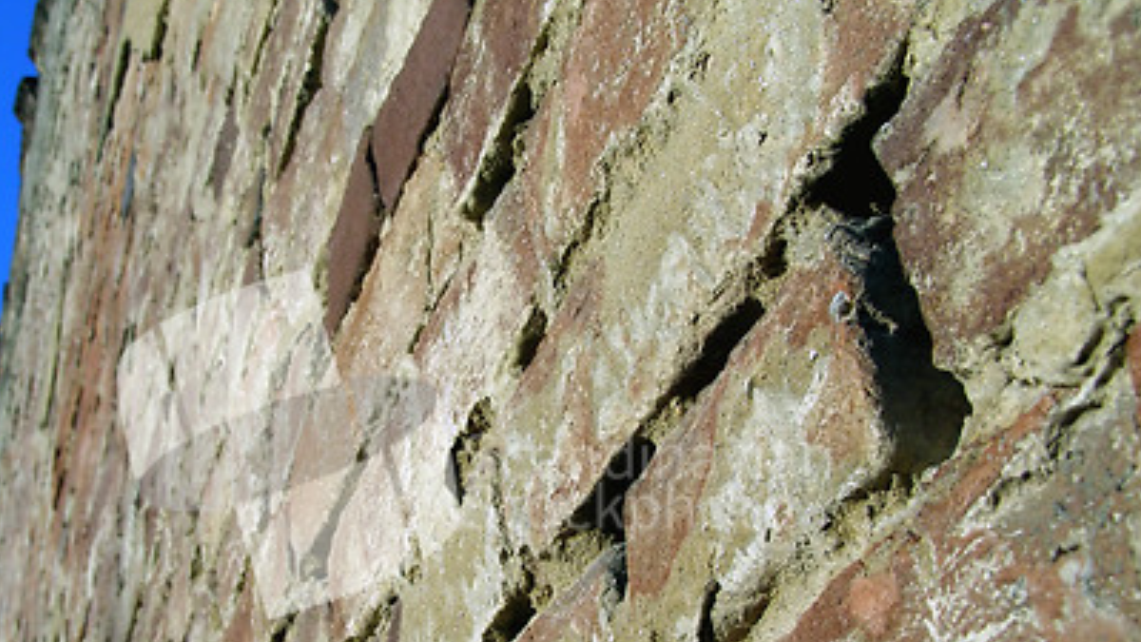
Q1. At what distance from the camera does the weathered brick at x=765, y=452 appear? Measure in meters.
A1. 0.771 m

